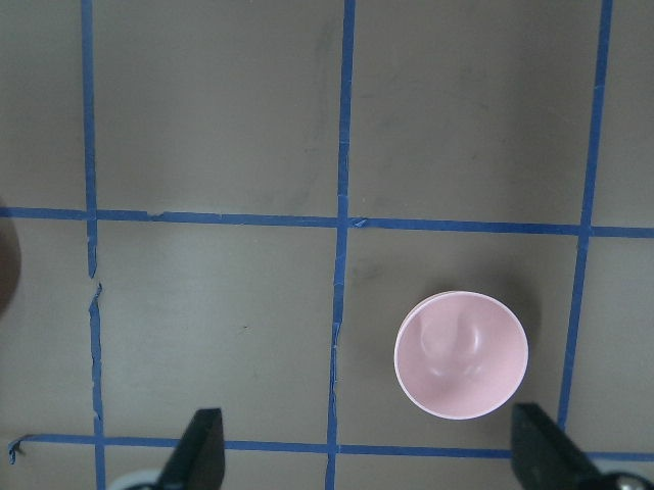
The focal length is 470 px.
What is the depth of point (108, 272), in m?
0.468
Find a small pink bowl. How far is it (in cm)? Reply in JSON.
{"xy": [462, 349], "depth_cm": 47.5}
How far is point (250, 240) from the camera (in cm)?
46.2
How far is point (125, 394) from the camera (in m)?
0.487
